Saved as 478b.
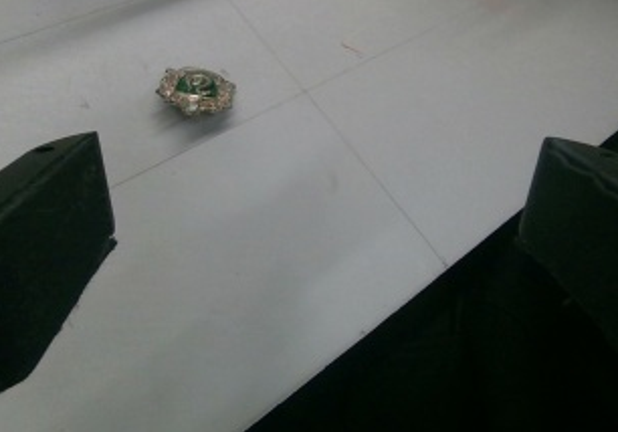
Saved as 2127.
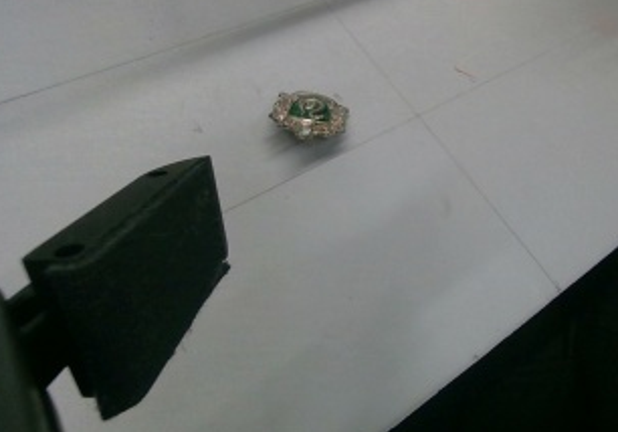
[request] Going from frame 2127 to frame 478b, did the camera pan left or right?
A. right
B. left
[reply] A
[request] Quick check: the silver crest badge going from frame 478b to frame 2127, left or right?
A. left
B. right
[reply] B
